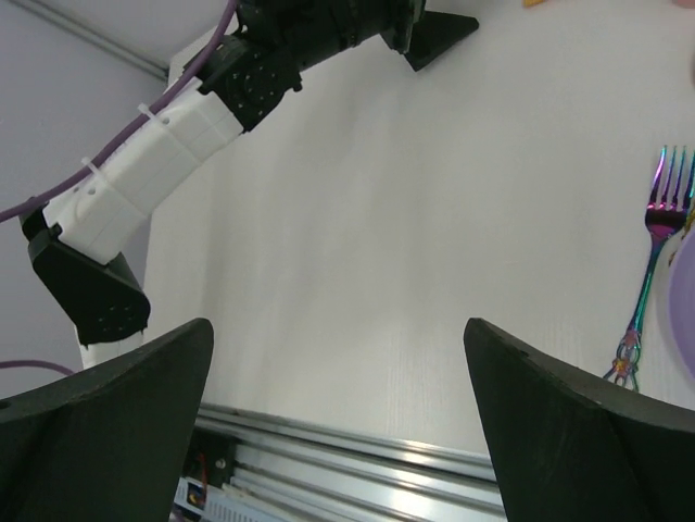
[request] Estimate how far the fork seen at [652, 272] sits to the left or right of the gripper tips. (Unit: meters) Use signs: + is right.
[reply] +0.239
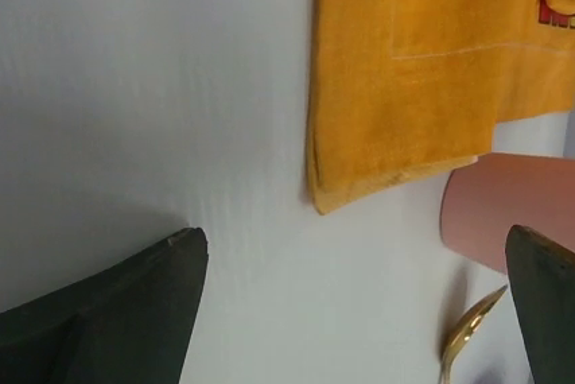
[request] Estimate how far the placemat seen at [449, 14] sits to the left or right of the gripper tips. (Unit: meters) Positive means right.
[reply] +0.041
